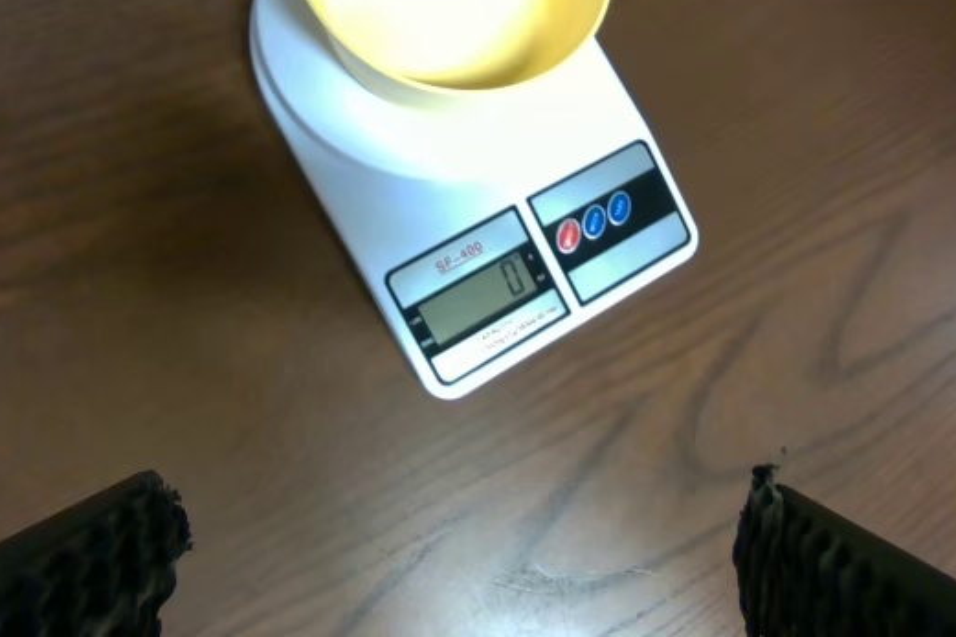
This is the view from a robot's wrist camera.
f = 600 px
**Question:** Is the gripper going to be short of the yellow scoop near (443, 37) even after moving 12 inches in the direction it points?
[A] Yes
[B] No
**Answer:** [B] No

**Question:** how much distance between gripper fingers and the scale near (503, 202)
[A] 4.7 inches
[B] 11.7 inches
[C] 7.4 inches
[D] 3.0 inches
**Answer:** [C] 7.4 inches

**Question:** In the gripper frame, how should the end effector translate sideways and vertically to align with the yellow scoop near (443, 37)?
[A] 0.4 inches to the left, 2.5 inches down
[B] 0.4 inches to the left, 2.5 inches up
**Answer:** [B] 0.4 inches to the left, 2.5 inches up

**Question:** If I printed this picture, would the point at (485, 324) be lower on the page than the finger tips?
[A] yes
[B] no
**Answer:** [B] no

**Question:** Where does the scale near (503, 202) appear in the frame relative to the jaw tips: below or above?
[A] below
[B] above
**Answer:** [B] above

